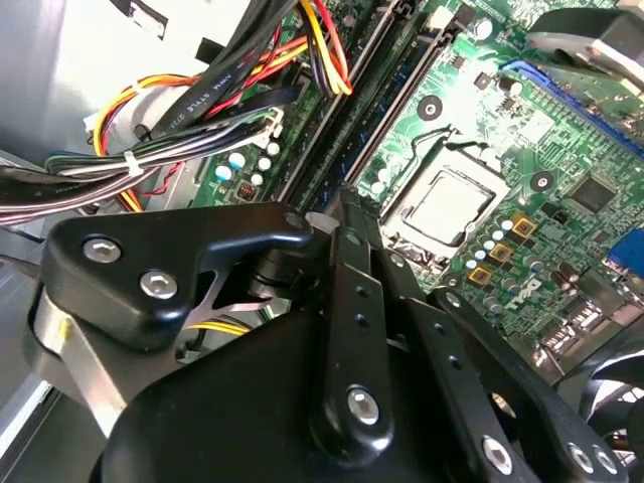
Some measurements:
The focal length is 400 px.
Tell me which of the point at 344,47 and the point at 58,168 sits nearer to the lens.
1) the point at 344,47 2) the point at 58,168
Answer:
2) the point at 58,168
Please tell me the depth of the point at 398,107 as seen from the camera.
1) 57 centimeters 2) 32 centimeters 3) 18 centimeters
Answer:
3) 18 centimeters
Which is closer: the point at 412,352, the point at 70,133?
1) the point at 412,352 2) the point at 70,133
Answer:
1) the point at 412,352
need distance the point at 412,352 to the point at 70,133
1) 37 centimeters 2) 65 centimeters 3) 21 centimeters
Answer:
3) 21 centimeters
